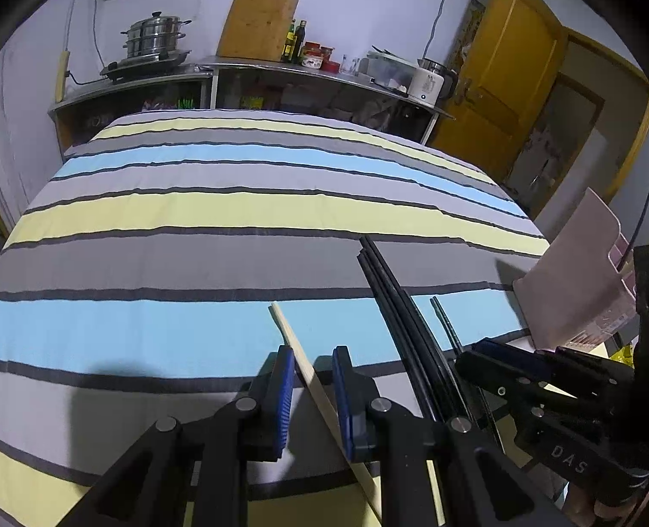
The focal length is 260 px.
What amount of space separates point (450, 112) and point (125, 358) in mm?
1561

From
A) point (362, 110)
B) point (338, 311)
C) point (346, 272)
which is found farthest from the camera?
point (362, 110)

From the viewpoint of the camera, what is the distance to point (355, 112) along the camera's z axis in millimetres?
1285

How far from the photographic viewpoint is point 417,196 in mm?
278

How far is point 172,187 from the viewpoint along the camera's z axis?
0.614 feet

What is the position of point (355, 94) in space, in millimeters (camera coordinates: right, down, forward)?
(178, -925, 1215)

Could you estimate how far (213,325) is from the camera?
12.3cm

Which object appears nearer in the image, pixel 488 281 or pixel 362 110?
pixel 488 281

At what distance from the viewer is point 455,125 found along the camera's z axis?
1.202m

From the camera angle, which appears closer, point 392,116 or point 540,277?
point 540,277

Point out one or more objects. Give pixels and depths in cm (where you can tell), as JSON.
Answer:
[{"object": "pale wooden chopstick", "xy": [294, 344]}, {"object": "pink holder", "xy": [583, 265]}, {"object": "striped cloth", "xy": [189, 265], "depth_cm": 14.2}]

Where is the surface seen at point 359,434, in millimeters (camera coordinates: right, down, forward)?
(11, 49, 64)

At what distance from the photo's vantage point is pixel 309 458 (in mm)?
92

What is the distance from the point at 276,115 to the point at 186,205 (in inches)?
10.73

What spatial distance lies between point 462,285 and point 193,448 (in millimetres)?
211

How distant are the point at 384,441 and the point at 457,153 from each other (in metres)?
1.695

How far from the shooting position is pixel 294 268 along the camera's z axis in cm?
16.2

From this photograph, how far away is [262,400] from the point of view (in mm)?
79
